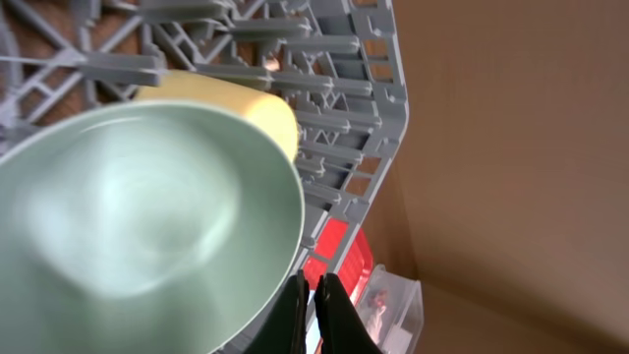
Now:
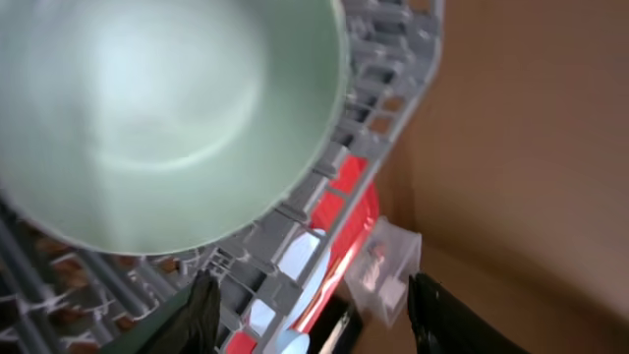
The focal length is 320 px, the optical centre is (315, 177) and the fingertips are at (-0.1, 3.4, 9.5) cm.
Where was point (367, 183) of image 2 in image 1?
[349, 246]
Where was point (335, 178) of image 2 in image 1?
[316, 246]
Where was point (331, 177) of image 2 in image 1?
[310, 248]
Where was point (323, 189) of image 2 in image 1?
[306, 257]
